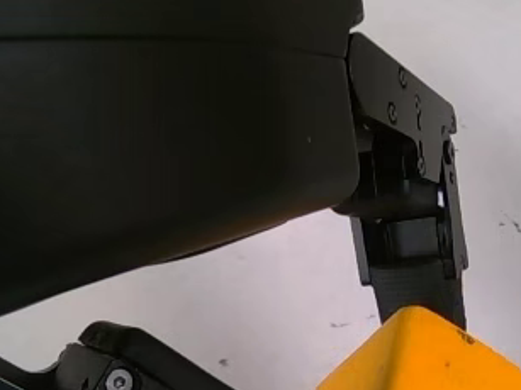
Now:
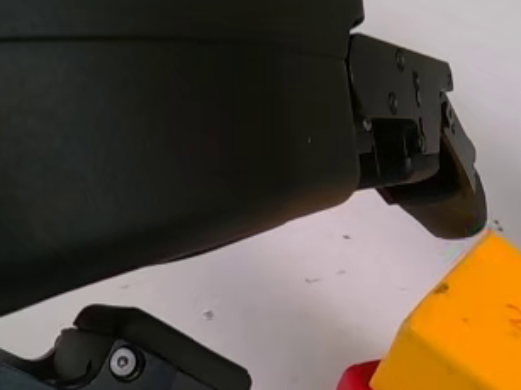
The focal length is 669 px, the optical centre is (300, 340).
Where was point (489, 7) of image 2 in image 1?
out of view
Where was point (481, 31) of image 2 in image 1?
out of view
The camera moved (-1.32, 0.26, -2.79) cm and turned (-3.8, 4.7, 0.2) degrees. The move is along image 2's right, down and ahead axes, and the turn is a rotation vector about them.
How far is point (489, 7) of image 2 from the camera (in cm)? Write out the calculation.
In image 1: out of view, so can't triangulate
Depth by eye ≈ 37.4 cm
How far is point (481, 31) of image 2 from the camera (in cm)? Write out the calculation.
In image 1: out of view, so can't triangulate
Depth by eye ≈ 36.4 cm
